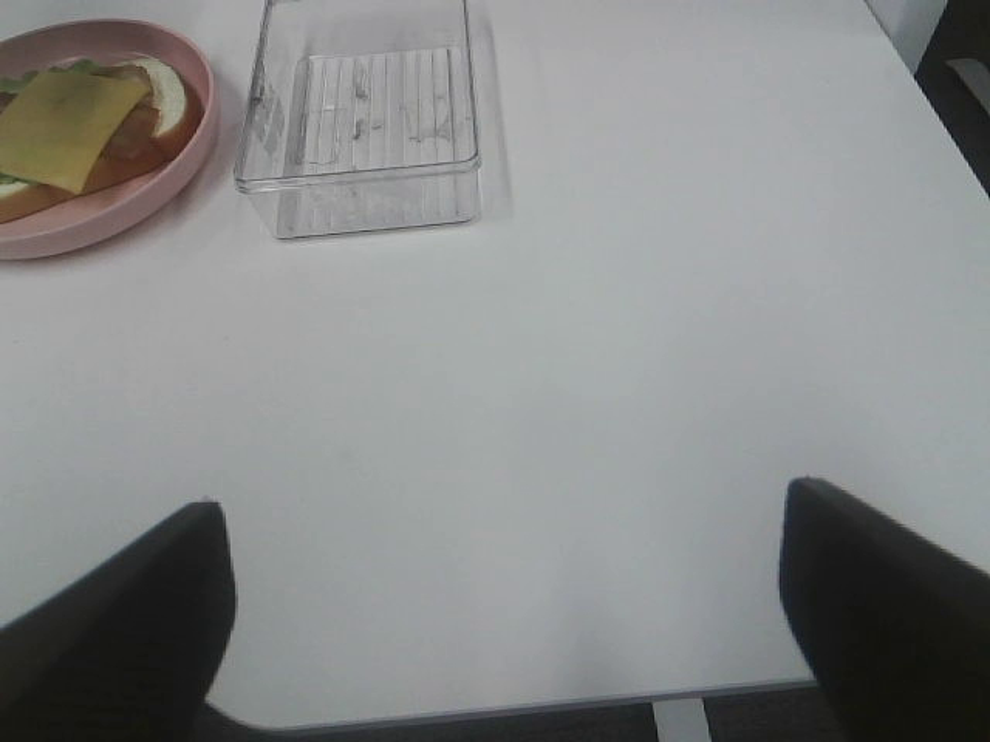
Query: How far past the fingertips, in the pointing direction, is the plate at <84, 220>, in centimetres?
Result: roughly 33.0 cm
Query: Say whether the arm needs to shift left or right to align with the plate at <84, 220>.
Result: left
